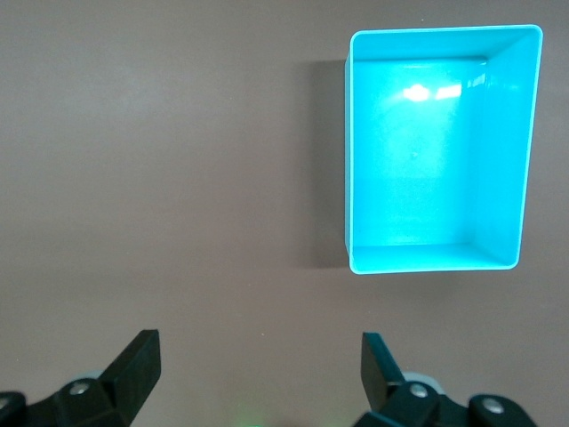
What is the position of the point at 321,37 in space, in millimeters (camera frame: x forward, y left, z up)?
(532, -54, 275)

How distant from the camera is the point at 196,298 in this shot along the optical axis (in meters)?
0.610

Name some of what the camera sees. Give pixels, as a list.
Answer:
- bin [356, 150]

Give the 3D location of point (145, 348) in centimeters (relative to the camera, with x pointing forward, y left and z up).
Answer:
(13.5, 5.6, -5.3)

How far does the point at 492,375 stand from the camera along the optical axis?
0.631 meters

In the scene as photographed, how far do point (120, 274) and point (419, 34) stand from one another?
590 millimetres

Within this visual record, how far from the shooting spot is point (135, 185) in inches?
22.51

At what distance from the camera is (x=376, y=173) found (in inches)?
22.43

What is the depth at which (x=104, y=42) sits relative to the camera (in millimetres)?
533

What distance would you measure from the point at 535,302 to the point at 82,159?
32.22 inches

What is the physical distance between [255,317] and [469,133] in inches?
18.89

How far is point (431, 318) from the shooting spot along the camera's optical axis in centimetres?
61.5

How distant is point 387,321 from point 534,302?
0.860 ft

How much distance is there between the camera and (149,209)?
579 millimetres

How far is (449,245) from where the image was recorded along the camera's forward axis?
580 mm
